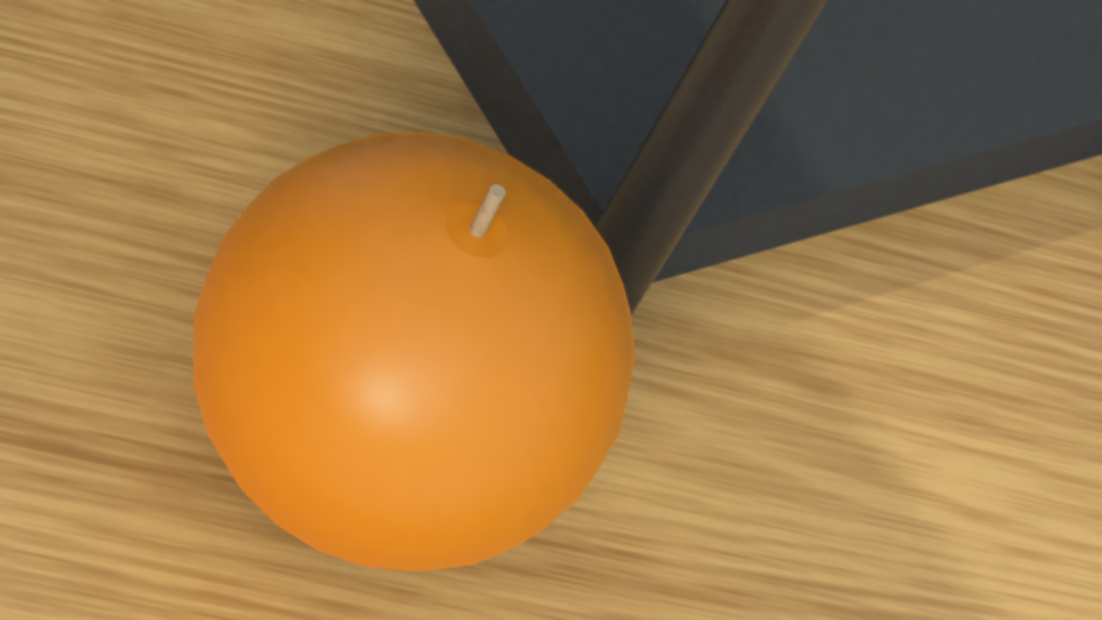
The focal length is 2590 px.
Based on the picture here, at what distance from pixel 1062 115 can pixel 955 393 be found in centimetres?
7.3

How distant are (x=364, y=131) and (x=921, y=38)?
0.125 m

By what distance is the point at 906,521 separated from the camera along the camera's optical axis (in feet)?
1.596

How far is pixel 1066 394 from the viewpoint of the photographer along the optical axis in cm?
52.0

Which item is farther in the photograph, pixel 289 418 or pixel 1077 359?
pixel 1077 359

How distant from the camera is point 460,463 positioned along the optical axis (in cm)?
39.7

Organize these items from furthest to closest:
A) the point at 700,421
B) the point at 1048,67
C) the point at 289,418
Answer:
the point at 1048,67 → the point at 700,421 → the point at 289,418

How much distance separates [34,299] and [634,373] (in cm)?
11.2

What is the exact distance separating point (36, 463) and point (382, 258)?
7.6 centimetres

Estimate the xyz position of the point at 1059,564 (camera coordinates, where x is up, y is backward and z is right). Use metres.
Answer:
(-0.048, -0.493, 0.097)

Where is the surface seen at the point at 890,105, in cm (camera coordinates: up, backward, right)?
(4.2, -52.8, 6.9)

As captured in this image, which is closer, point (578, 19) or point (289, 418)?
point (289, 418)

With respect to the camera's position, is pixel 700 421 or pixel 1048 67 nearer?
pixel 700 421

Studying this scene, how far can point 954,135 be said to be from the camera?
1.737 feet

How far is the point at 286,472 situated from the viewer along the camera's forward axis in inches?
15.84

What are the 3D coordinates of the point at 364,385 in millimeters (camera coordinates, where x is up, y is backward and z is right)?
(-12, -392, -28)

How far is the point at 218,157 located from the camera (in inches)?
18.95

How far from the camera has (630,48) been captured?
51.2 cm

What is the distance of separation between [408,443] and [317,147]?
0.112 metres

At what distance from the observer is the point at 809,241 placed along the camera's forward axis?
1.708ft

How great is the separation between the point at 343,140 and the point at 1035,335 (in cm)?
14.7

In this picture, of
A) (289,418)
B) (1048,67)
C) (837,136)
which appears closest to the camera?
(289,418)

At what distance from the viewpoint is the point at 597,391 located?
408mm
